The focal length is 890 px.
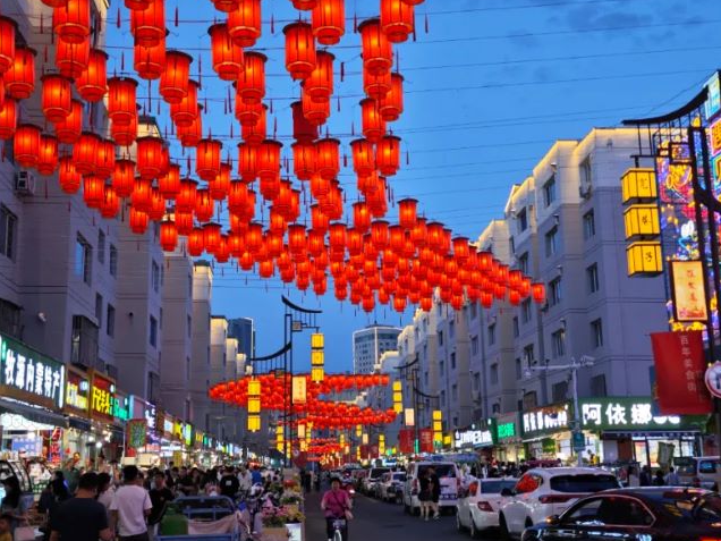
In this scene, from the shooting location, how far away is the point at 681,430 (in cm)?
4738

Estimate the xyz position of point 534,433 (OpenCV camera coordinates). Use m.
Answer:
(10.68, 10.02, 54.56)

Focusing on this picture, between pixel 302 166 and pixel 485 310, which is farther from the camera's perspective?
pixel 485 310

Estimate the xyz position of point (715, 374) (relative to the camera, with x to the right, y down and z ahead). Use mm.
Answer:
(7612, 2235, 19124)

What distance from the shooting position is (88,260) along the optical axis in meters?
38.7

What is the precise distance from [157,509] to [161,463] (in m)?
40.3

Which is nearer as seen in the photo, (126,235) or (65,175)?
(65,175)

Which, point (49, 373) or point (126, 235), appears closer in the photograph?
point (49, 373)

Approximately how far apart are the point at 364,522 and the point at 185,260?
42521 mm

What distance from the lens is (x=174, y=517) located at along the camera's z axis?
11659mm

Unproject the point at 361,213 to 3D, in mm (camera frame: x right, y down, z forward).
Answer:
(13, -1591, 24908)

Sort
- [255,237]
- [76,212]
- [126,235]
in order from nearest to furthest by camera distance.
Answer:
[255,237], [76,212], [126,235]

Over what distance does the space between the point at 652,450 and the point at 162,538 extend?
140 ft

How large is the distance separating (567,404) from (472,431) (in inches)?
964

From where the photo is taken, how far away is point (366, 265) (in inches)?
1121

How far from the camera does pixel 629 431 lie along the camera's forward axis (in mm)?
46792

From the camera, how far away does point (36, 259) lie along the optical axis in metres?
33.5

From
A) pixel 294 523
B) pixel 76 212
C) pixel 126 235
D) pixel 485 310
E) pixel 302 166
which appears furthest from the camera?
pixel 485 310

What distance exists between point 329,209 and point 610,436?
2999 cm

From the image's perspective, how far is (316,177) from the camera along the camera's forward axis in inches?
840

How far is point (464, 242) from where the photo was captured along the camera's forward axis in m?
29.5

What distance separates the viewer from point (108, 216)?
2245 cm

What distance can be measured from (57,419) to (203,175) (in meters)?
10.0
